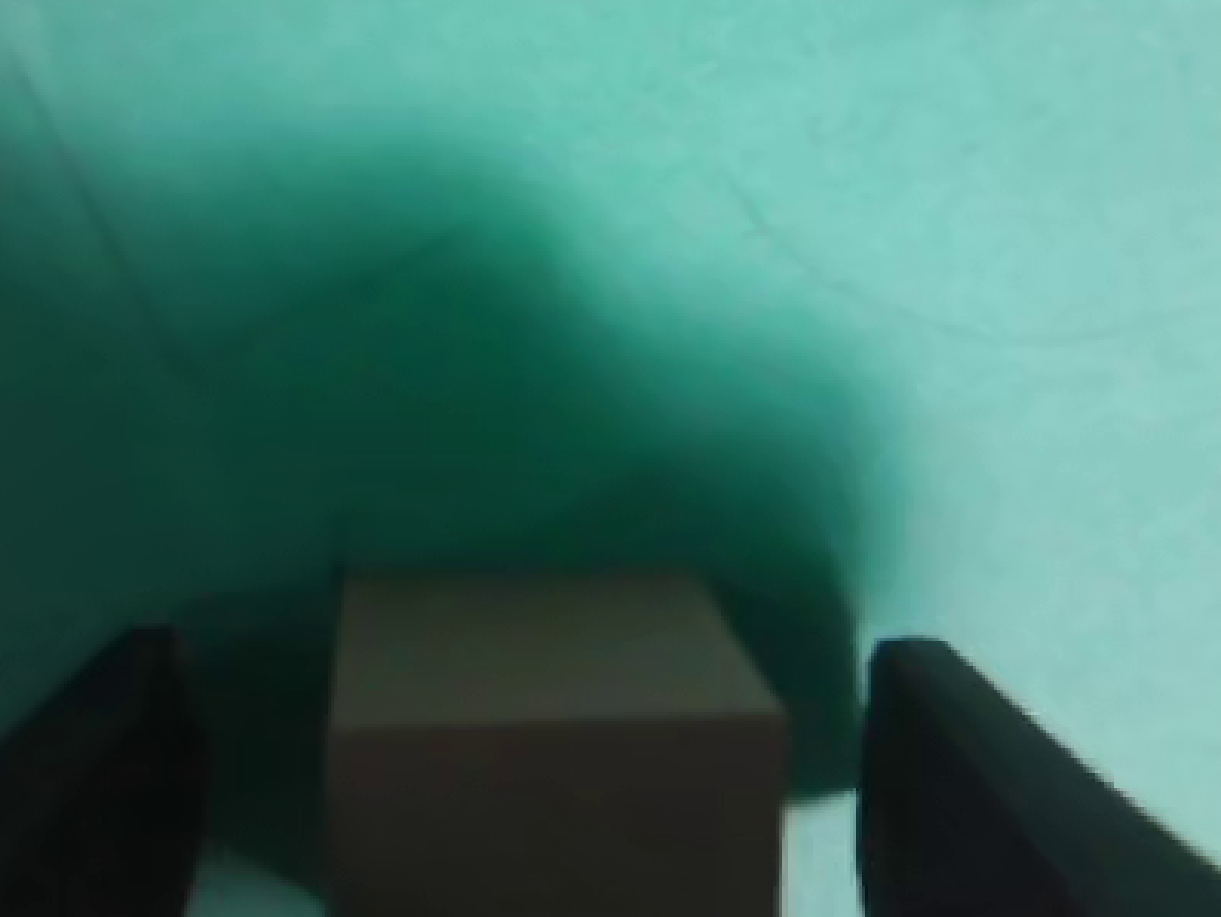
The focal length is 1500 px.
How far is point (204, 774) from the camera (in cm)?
12.2
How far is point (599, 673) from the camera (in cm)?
10.5
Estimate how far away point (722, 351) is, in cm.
12.5
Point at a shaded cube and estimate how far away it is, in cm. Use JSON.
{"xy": [556, 746], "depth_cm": 9.7}
